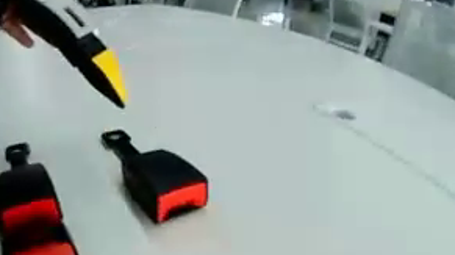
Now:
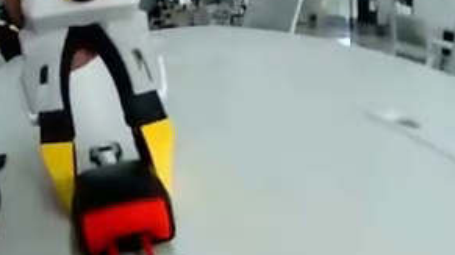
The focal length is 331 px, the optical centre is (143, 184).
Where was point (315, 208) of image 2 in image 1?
[282, 183]
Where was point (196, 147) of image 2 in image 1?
[186, 137]
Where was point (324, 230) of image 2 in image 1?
[290, 198]
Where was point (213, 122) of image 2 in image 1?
[192, 114]
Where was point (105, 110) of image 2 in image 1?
[93, 100]
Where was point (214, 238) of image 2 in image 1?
[223, 205]
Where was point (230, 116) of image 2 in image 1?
[204, 108]
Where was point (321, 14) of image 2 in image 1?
out of view
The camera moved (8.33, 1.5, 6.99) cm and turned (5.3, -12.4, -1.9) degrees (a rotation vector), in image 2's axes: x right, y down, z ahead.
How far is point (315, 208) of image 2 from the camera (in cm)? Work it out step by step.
Same point in image 1: (282, 183)
Lens distortion: too large to triangulate
Depth ≈ 19.0 cm
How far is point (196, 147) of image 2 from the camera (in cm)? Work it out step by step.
Same point in image 1: (186, 137)
Lens distortion: small
Corrected for the turn = (186, 137) rotated by (-5.3, 12.4, 1.9) degrees = (263, 169)
Shift in x = 263 - 196 = 67 px
Pixels from centre = 263 - 143 = 120 px
Depth = (focal length · move right - pixels from centre · move ahead) / shift = (331 · 8.33 - 120 · 6.99) / 67 = (2757.23 - 838.8) / 67 = 1918.43 / 67 = 28.6 cm
